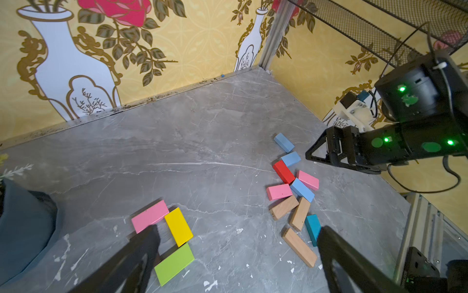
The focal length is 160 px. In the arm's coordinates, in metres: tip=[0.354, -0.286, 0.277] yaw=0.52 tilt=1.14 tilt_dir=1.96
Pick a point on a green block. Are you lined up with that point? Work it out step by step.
Green block: pixel (174, 264)
Going straight down, the gripper lands at: (197, 262)
Gap right in the picture ≈ -0.040 m
Gap up in the picture ≈ -0.004 m
Picture right, in the arm's axes = (cos(yaw), sin(yaw)) = (cos(0.52), sin(0.52)) = (0.868, 0.497)
Picture up, in the arm's axes = (-sin(yaw), cos(yaw)) = (-0.497, 0.868)
Move = gap right · picture right + gap up · picture up = -0.040 · (0.868, 0.497) + (-0.004) · (-0.497, 0.868) = (-0.033, -0.023) m
Target = tip + move = (0.354, -0.286) + (-0.033, -0.023) = (0.321, -0.309) m
Length of the move = √((-0.033)² + (-0.023)²) = 0.040 m
Lined up (within 0.02 m)? 0.040 ≥ 0.02, so no
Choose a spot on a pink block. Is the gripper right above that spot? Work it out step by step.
Pink block: pixel (150, 216)
Going straight down, the gripper lands at: (197, 262)
Gap right in the picture ≈ -0.098 m
Gap up in the picture ≈ 0.065 m
Picture right, in the arm's axes = (cos(yaw), sin(yaw)) = (cos(0.52), sin(0.52)) = (0.868, 0.497)
Picture up, in the arm's axes = (-sin(yaw), cos(yaw)) = (-0.497, 0.868)
Move = gap right · picture right + gap up · picture up = -0.098 · (0.868, 0.497) + 0.065 · (-0.497, 0.868) = (-0.117, 0.008) m
Target = tip + move = (0.354, -0.286) + (-0.117, 0.008) = (0.237, -0.278) m
Length of the move = √((-0.117)² + 0.008²) = 0.117 m
Lined up (within 0.02 m)? 0.117 ≥ 0.02, so no
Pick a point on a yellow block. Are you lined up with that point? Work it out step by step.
Yellow block: pixel (178, 226)
Going straight down, the gripper lands at: (197, 262)
Gap right in the picture ≈ -0.044 m
Gap up in the picture ≈ 0.050 m
Picture right, in the arm's axes = (cos(yaw), sin(yaw)) = (cos(0.52), sin(0.52)) = (0.868, 0.497)
Picture up, in the arm's axes = (-sin(yaw), cos(yaw)) = (-0.497, 0.868)
Move = gap right · picture right + gap up · picture up = -0.044 · (0.868, 0.497) + 0.050 · (-0.497, 0.868) = (-0.063, 0.022) m
Target = tip + move = (0.354, -0.286) + (-0.063, 0.022) = (0.291, -0.264) m
Length of the move = √((-0.063)² + 0.022²) = 0.067 m
Lined up (within 0.02 m)? 0.067 ≥ 0.02, so no
